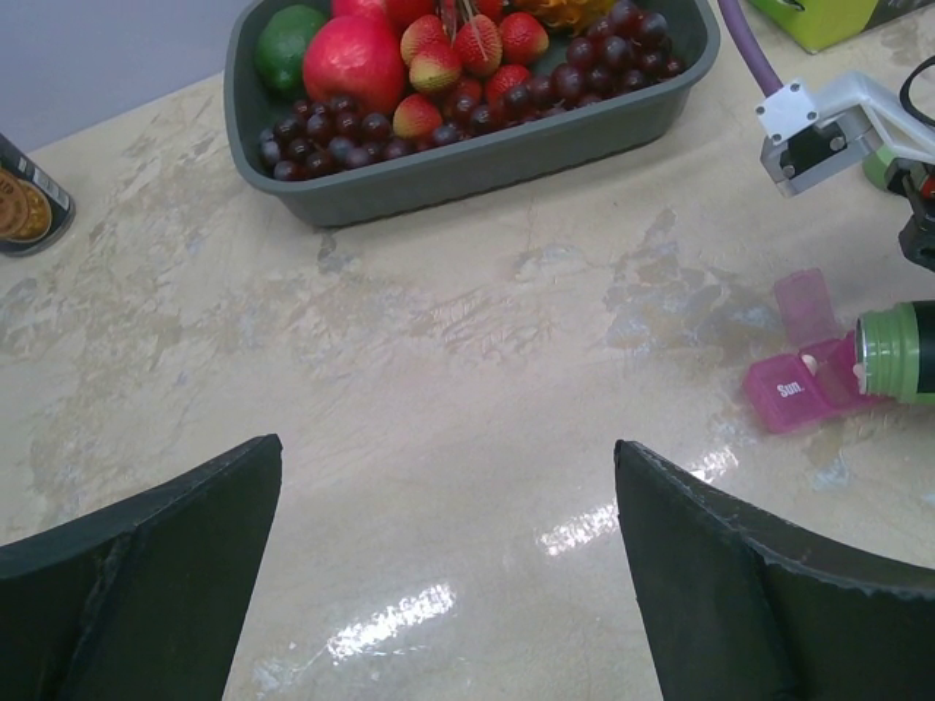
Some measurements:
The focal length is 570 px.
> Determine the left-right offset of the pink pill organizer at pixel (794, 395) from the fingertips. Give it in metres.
0.18 metres right.
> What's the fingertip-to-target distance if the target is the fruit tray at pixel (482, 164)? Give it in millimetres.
Close to 286 millimetres.
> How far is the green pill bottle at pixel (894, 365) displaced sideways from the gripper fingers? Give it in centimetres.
Roughly 20 centimetres right.
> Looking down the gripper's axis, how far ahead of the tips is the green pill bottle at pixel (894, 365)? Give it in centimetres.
Roughly 9 centimetres ahead of the tips.
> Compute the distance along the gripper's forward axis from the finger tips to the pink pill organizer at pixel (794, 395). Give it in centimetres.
Still 10 centimetres.
